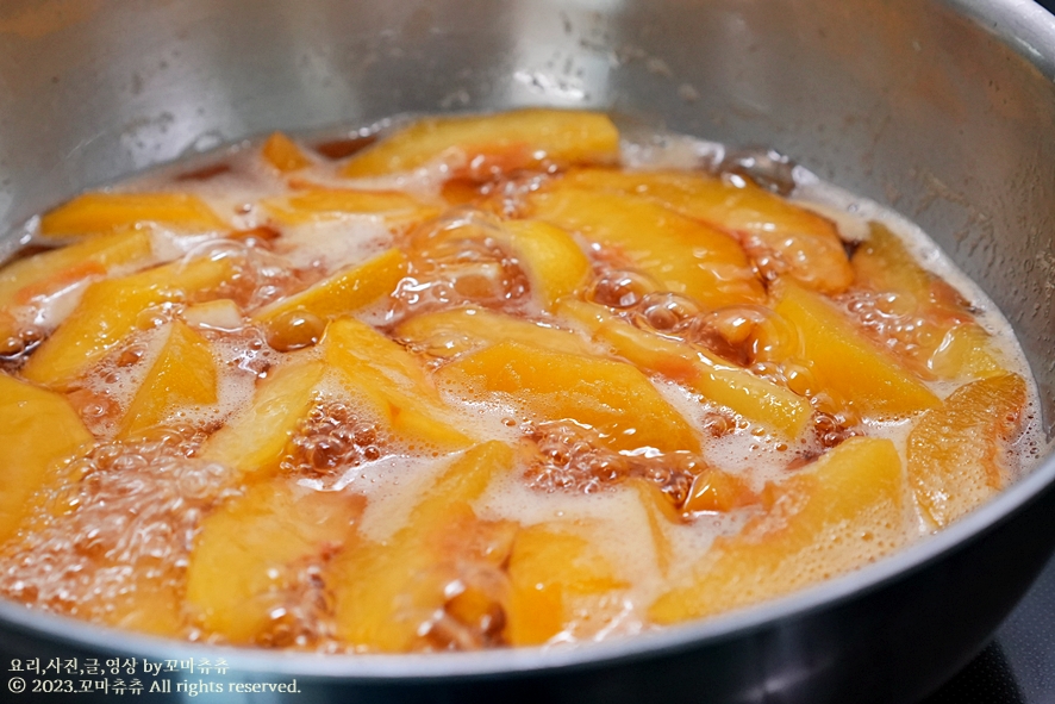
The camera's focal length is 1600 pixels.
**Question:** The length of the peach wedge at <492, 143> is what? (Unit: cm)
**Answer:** Roughly 6.4 cm at its longest.

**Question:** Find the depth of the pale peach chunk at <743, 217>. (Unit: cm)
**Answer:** Close to 34.4 cm.

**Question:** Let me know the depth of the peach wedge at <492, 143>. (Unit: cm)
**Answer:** Its depth is about 36.7 cm.

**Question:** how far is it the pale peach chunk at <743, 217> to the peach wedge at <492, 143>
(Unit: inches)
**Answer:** Around 2.4 in, point to point.

